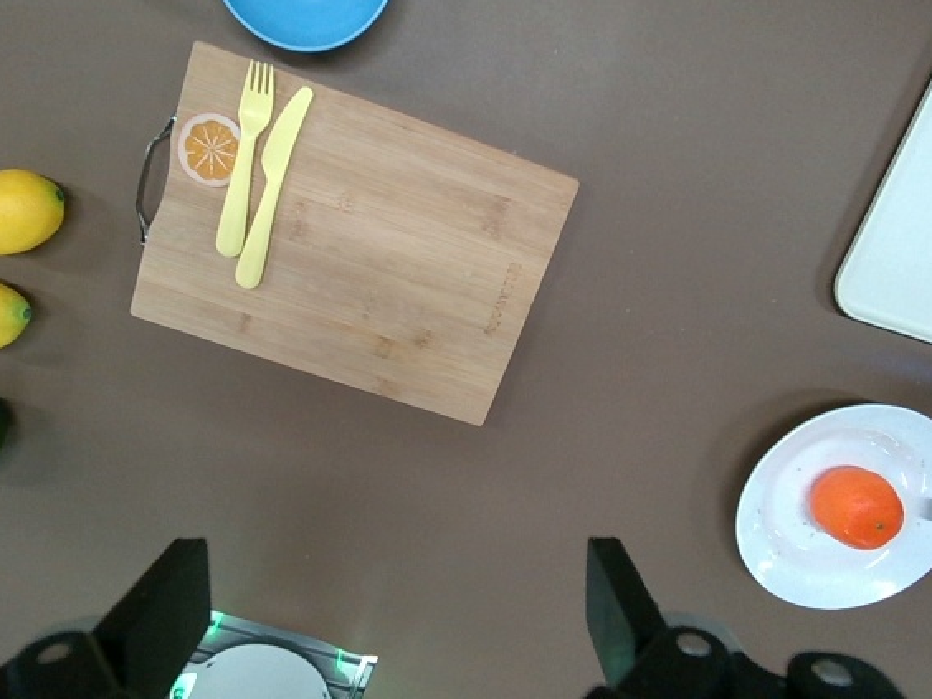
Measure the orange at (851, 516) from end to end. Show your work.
Actual size: about 7.2 cm
Opposite edges: (839, 541), (873, 473)
Size in the image = sqrt((873 - 839)^2 + (541 - 473)^2) = 76 px
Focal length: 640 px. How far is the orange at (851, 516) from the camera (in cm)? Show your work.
Depth = focal length * actual size / size in the image = 640 * 7.2 / 76 = 60.6 cm
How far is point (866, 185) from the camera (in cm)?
55.5
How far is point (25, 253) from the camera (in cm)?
54.5
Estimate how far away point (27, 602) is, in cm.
63.6
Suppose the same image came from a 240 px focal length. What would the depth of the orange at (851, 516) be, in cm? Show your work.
Depth = focal length * actual size / size in the image = 240 * 7.2 / 76 = 22.7 cm
